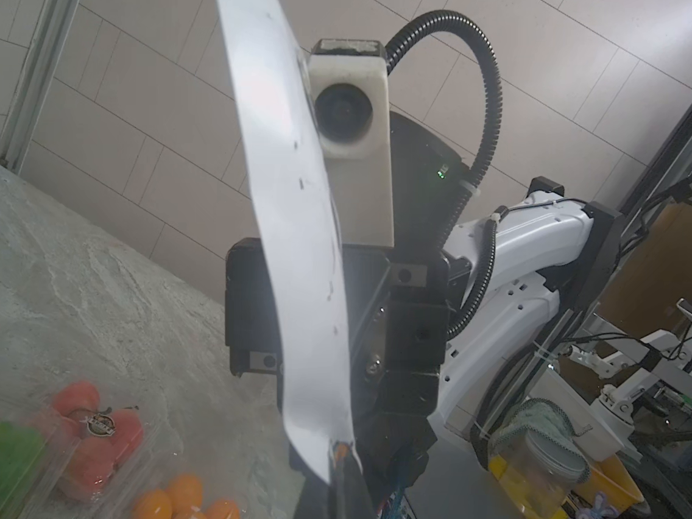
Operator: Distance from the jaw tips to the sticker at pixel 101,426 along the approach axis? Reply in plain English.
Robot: Still 17.7 cm.
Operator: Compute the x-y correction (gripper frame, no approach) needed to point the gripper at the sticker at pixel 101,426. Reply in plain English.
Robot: Move 19.6 cm left and 20.2 cm down.
